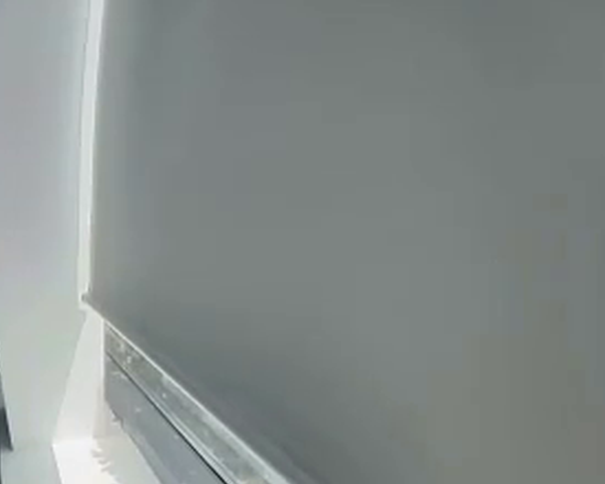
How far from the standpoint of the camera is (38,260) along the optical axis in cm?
47.2

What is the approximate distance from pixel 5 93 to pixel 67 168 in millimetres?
185

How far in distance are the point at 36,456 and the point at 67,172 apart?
53.4 centimetres

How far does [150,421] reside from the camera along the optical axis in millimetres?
507

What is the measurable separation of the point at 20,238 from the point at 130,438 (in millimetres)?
443

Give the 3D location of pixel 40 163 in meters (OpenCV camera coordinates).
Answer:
(-0.425, -0.174, 0.487)

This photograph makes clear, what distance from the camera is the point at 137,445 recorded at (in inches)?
18.60

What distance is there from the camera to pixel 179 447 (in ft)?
1.482

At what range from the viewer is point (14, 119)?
463 mm

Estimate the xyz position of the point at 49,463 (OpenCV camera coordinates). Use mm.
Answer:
(-406, 358, 360)

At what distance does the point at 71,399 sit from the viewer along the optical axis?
0.495 m

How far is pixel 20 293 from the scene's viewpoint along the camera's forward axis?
0.444 m

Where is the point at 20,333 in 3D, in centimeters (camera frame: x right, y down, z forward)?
(-48.9, 13.1, 43.7)

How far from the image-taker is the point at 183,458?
424 millimetres

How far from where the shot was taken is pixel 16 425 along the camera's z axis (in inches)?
15.97
